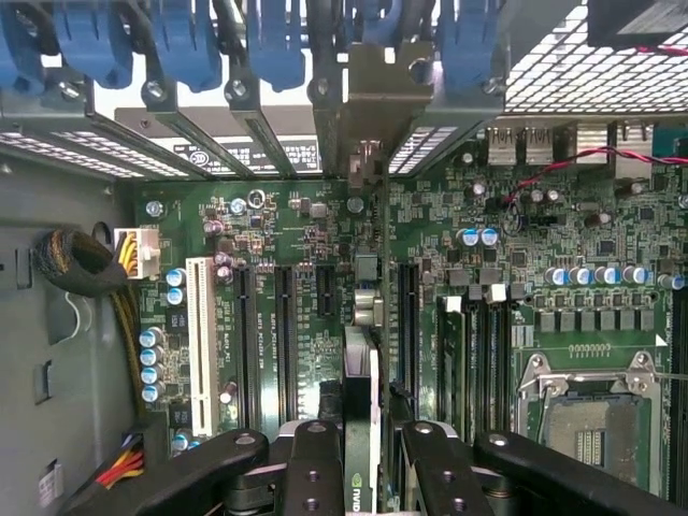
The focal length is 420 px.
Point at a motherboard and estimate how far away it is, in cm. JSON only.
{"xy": [531, 309], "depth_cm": 21.7}
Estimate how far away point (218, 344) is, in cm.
21.4
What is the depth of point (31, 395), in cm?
14.9
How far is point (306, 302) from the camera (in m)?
0.215
